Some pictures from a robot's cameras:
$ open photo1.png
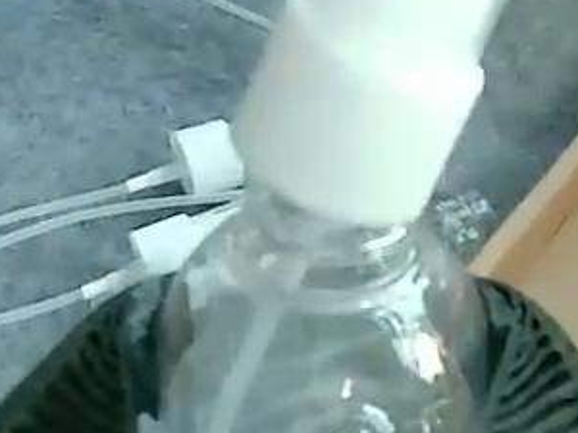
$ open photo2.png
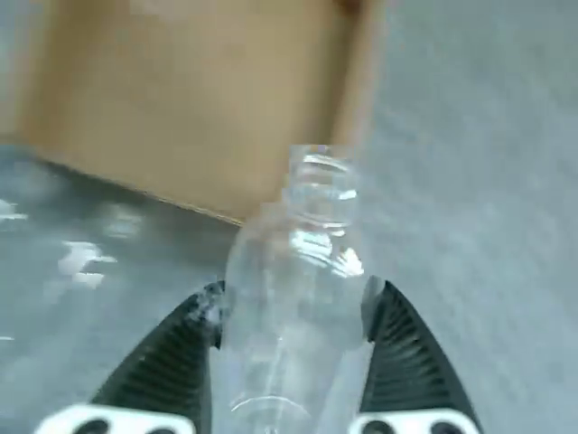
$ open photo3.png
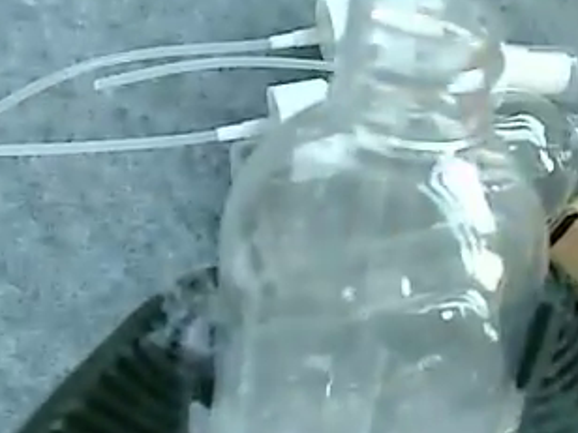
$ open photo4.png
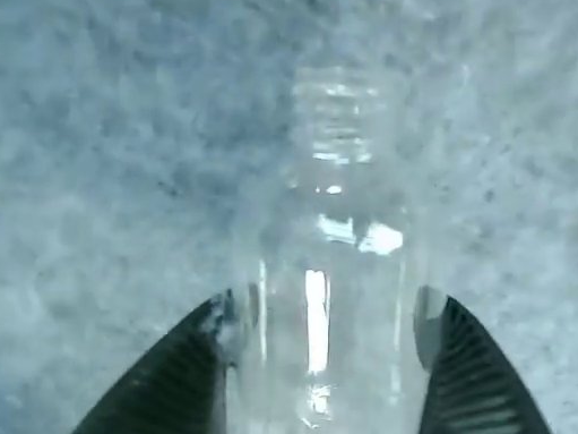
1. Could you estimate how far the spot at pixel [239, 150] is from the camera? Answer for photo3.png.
About 10.2 inches.
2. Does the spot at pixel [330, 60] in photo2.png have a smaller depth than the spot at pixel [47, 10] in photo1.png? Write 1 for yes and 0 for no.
1
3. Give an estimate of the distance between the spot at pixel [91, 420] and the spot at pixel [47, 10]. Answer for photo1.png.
About 10.2 inches.
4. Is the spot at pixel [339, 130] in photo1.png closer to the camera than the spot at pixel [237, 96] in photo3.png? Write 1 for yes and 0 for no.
1
